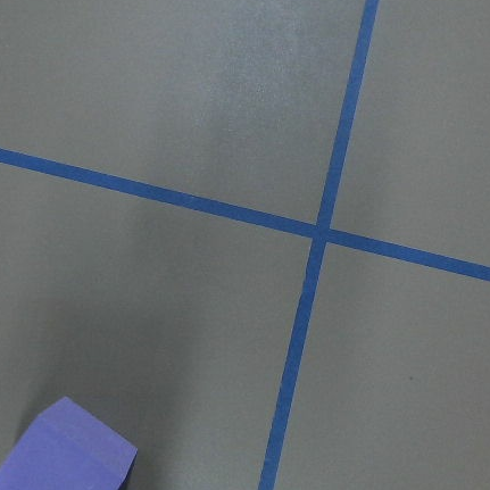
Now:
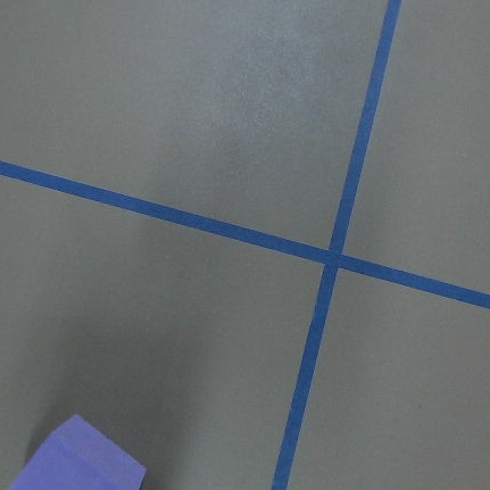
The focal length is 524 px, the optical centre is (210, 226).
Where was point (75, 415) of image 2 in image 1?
[64, 397]
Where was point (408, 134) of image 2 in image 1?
[395, 105]
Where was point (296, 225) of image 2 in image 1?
[283, 200]
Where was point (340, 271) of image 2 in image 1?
[328, 245]
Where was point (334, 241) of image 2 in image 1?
[322, 215]
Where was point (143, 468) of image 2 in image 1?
[134, 448]
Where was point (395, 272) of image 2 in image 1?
[384, 244]
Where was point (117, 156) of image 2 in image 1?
[99, 135]
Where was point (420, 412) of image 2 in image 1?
[412, 384]
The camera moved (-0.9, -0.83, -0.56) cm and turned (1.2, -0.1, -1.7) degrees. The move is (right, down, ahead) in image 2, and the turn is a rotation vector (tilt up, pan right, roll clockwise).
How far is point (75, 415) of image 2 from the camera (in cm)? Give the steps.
Match in image 1: (64, 397)
Lens distortion: small
Corrected for the turn = (64, 397) rotated by (-1.2, 0.1, 1.7) degrees = (59, 405)
Shift in x = 59 - 75 = -16 px
Pixels from centre = 59 - 210 = -151 px
Depth = (focal length * move right - pixels from centre * move ahead) / shift = (524 * (-0.9) - (-151) * (-0.56)) / (-16) = (-471.6 - 84.56) / (-16) = -556.16 / (-16) = 34.8 cm
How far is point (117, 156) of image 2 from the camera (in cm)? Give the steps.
Match in image 1: (99, 135)
Lens distortion: small
Corrected for the turn = (99, 135) rotated by (-1.2, 0.1, 1.7) degrees = (103, 143)
Shift in x = 103 - 117 = -14 px
Pixels from centre = 103 - 210 = -107 px
Depth = (focal length * move right - pixels from centre * move ahead) / shift = (524 * (-0.9) - (-107) * (-0.56)) / (-14) = (-471.6 - 59.92) / (-14) = -531.52 / (-14) = 38.0 cm
